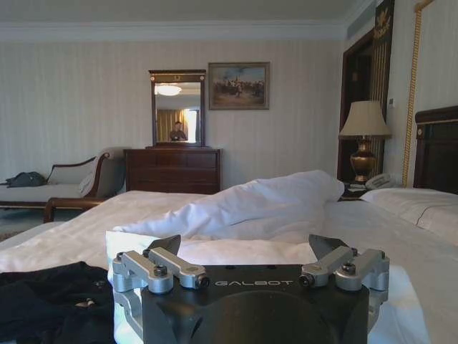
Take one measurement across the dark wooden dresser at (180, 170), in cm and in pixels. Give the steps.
True size ~ 107.8 cm
Opposite edges: (126, 170), (220, 170)
Size in pixels = 220 - 126 = 94 px
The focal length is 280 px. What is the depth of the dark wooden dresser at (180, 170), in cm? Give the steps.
Depth = focal length * true size / size in pixels = 280 * 107.8 / 94 = 321.1 cm
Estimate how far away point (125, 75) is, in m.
3.515
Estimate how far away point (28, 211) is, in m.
3.558
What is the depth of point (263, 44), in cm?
342.5
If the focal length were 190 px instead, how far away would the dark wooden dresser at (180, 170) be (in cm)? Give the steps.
Depth = focal length * true size / size in pixels = 190 * 107.8 / 94 = 217.9 cm
